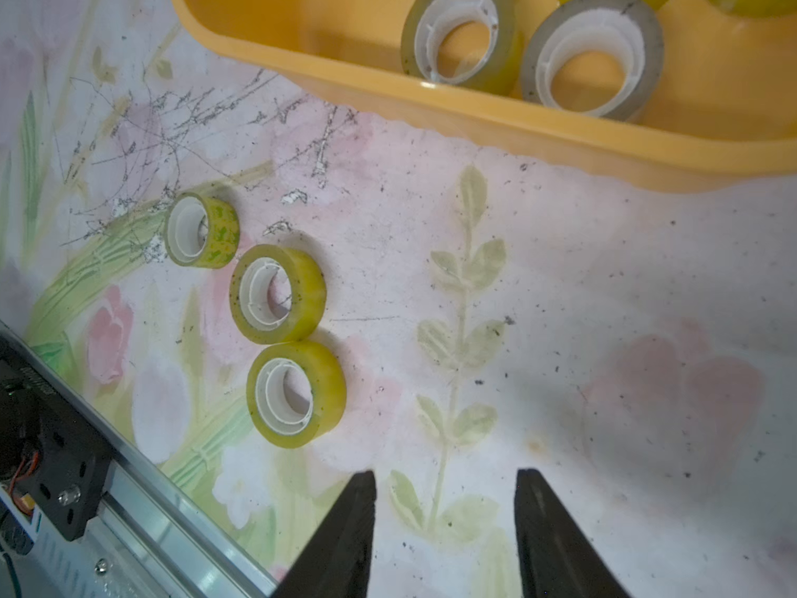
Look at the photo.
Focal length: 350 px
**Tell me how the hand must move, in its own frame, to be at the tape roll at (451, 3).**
Right 0.3 cm / up 12.2 cm / forward 11.9 cm

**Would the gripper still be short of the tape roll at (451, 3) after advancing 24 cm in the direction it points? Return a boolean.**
False

